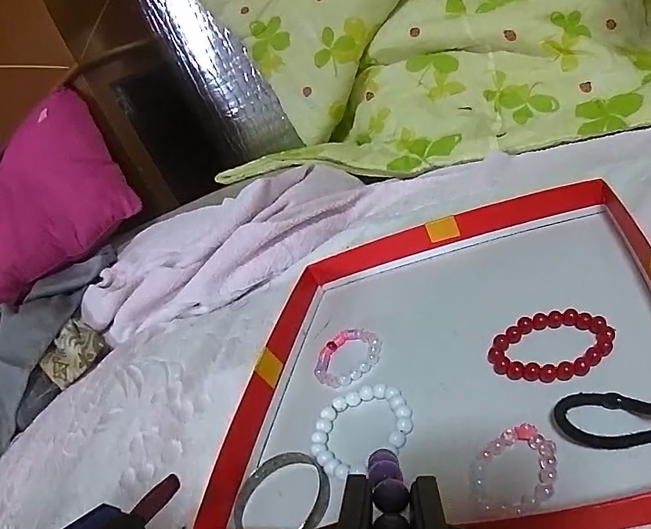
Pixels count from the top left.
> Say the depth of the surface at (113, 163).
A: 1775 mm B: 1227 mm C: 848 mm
C
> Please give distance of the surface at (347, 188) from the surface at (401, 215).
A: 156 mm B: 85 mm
A
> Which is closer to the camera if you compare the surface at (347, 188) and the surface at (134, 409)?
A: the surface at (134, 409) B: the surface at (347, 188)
A
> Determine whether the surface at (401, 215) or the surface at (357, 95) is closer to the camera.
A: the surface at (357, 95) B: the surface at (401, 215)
B
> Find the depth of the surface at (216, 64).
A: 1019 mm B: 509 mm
A
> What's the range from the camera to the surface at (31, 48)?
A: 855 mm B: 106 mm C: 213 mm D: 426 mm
A
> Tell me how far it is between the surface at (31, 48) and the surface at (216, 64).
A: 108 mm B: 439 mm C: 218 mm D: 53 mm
B
